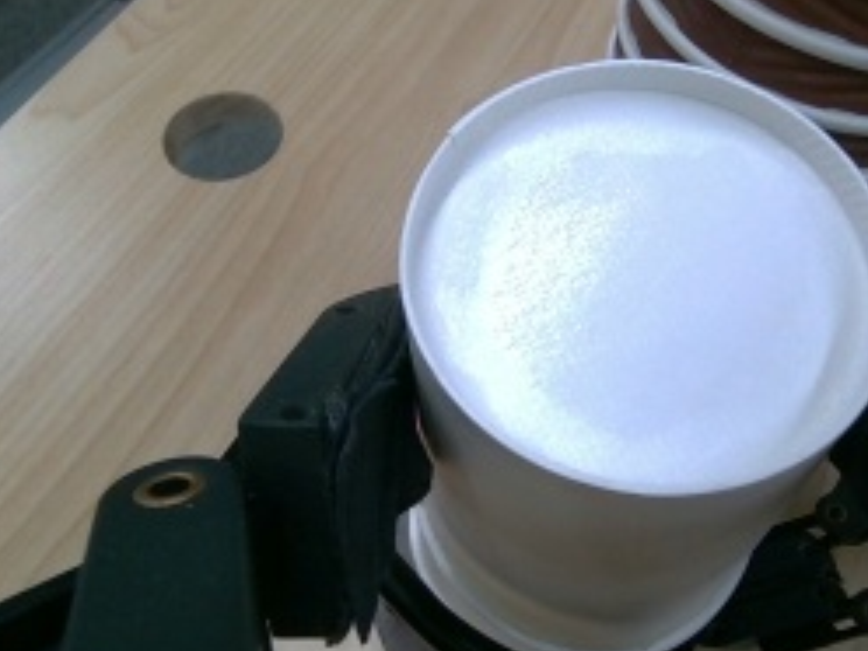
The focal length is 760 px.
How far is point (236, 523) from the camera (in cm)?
6.6
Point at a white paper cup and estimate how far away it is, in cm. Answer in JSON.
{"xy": [649, 267], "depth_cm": 8.7}
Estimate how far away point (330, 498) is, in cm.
7.4
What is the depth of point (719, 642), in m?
0.183
